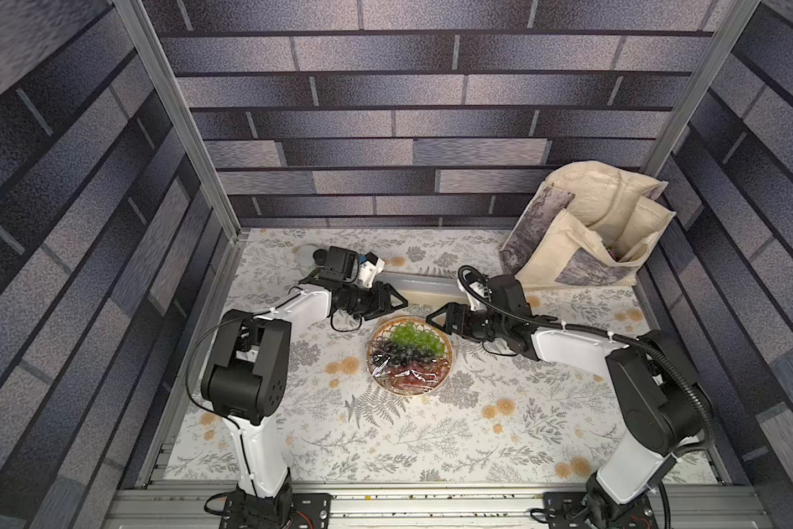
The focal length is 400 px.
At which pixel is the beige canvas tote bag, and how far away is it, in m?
(589, 224), 1.091 m
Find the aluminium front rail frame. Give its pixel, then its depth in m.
(718, 518), 0.898 m
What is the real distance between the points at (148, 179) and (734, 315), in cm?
126.9
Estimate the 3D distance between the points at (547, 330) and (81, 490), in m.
0.844
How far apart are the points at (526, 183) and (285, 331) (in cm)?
86.3
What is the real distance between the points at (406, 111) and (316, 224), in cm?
46.8
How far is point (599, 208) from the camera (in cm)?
104.2
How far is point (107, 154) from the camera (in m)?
0.742
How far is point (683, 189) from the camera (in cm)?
97.8
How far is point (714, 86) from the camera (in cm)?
88.6
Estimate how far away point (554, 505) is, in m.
0.763
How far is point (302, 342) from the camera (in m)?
0.997
